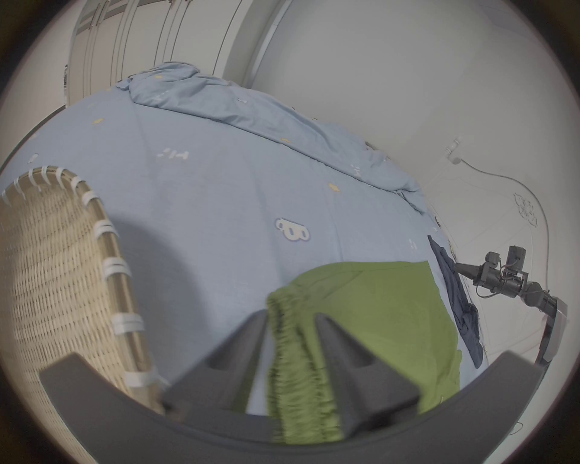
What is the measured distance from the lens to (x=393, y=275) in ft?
0.71

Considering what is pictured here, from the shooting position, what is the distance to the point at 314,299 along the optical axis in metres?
0.14

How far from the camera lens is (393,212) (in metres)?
0.46

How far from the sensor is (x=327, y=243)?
22.8 cm

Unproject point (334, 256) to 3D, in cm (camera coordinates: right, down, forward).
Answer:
(6.3, 3.5, 22.0)

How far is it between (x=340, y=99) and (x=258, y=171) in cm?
133.4

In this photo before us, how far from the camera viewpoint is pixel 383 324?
15.1 centimetres

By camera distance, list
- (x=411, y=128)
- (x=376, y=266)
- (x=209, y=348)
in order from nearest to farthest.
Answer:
1. (x=209, y=348)
2. (x=376, y=266)
3. (x=411, y=128)

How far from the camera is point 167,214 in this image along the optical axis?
0.473 feet

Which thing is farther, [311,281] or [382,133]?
[382,133]

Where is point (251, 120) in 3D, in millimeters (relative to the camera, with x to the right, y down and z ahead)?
(-102, -287, 342)

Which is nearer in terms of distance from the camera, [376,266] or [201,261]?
[201,261]

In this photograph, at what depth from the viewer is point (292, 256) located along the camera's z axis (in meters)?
0.19

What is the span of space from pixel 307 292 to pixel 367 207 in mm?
315

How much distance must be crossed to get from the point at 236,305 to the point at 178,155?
240 mm

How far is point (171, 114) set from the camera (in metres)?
0.26

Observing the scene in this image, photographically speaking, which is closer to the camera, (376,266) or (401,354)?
(401,354)

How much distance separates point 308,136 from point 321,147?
0.167 ft

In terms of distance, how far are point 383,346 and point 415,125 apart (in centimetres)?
189.4

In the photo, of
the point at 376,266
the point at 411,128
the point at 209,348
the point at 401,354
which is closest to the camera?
the point at 209,348

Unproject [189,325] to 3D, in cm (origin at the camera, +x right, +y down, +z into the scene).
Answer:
(-8.2, 7.6, 10.2)

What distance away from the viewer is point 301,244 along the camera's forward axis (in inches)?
8.08

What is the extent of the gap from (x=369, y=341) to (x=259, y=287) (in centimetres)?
12.7
